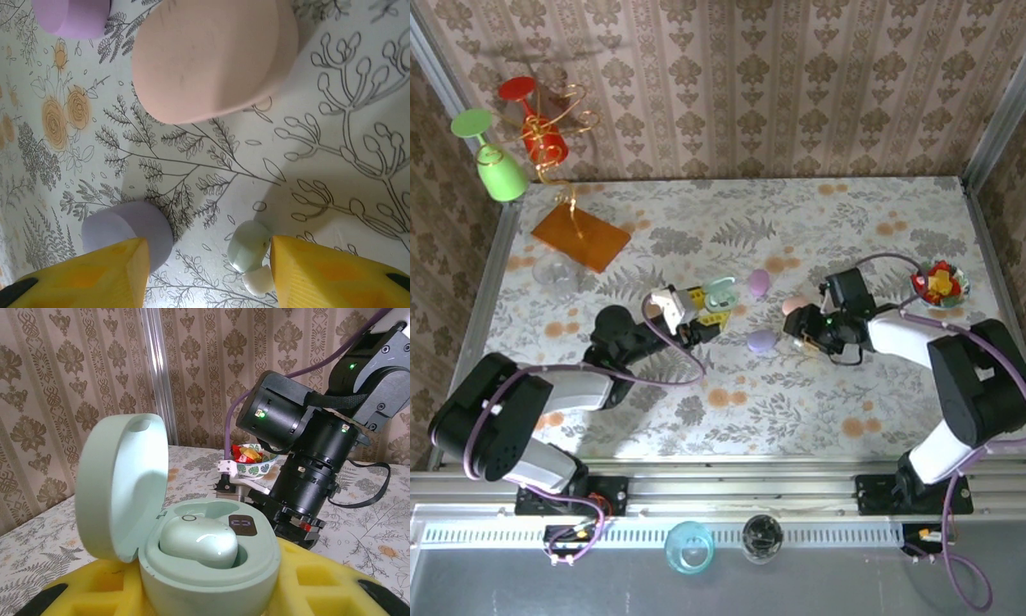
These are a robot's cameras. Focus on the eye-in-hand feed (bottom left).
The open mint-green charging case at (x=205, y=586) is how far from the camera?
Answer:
0.053 metres
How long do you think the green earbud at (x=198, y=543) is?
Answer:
0.021 metres
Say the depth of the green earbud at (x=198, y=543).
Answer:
0.061 metres
